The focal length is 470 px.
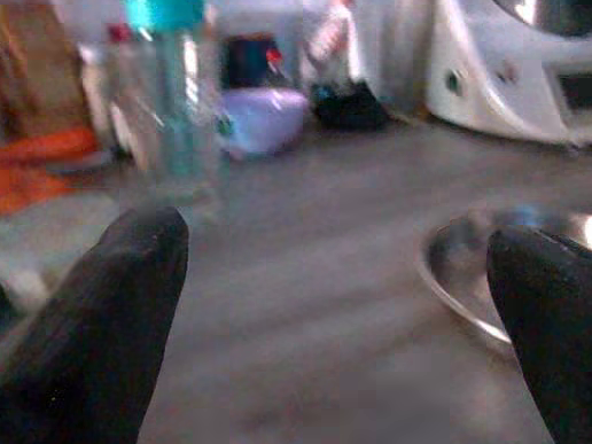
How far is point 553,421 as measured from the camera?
7.6 cm

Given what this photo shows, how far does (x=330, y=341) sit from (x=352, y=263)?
0.08 meters

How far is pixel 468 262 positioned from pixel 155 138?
240 millimetres

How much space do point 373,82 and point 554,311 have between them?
0.64 meters

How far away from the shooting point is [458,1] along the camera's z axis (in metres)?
0.54

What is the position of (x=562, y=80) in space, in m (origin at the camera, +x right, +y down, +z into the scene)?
(0.303, -0.160, 0.510)

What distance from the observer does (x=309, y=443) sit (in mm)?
199

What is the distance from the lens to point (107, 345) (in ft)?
0.21

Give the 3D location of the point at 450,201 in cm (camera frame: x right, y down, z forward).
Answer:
(13.8, -1.9, 41.0)

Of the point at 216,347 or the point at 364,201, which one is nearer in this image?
the point at 216,347

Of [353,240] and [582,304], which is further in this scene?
[353,240]

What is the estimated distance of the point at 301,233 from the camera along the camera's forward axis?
14.72 inches

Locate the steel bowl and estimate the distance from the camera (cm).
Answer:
[466,262], 28.2 cm

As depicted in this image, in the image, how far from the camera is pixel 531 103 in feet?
1.64

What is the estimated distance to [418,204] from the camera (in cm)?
40.6

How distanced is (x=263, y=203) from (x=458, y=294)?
0.22 m

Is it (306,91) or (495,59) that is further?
(306,91)

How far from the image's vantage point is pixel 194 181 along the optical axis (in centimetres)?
38.2
